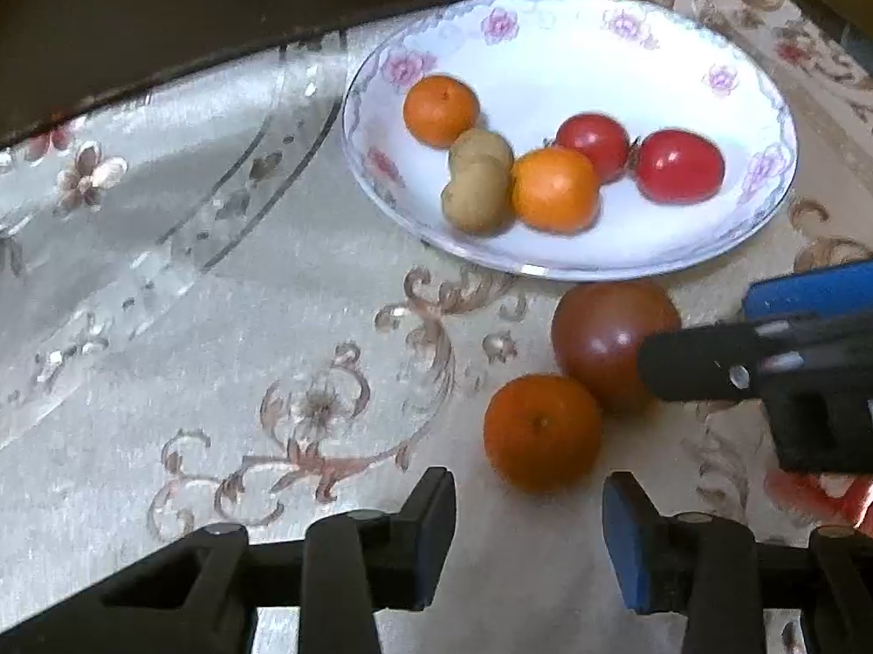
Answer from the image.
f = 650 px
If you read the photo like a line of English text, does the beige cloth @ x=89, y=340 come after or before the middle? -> before
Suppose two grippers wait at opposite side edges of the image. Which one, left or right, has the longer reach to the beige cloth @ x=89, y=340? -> right
